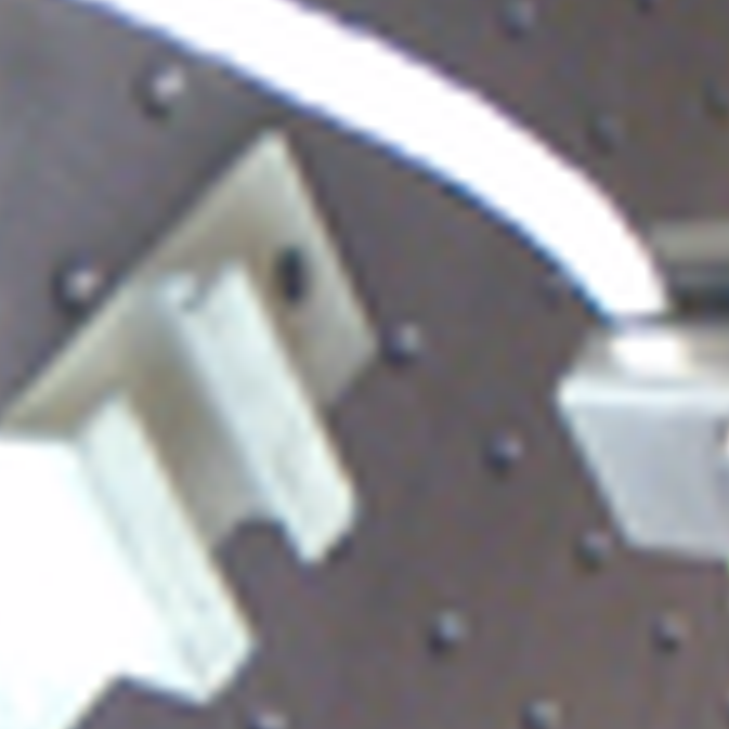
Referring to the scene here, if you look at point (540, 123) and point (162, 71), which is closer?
point (162, 71)

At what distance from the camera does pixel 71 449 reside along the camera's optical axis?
0.150m

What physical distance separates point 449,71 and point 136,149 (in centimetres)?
5.8

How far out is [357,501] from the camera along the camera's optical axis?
0.207 m

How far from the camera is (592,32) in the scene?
24.1cm

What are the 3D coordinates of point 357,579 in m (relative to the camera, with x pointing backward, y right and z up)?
(-0.207, -0.001, -0.024)

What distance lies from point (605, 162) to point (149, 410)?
0.098 metres

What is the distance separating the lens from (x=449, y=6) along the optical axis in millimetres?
220

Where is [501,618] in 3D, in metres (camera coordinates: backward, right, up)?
(-0.224, 0.022, -0.031)

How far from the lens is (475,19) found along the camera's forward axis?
22.4 cm

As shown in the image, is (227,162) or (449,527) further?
(449,527)

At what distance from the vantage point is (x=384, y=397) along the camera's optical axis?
21.1 cm

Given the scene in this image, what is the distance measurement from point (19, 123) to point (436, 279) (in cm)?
7.1

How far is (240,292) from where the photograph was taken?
162 mm

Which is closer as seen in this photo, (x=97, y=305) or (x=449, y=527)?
(x=97, y=305)

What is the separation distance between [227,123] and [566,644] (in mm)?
90

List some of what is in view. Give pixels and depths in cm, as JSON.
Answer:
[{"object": "fixture", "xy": [110, 527], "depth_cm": 15.2}]

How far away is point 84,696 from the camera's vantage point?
17.6 cm
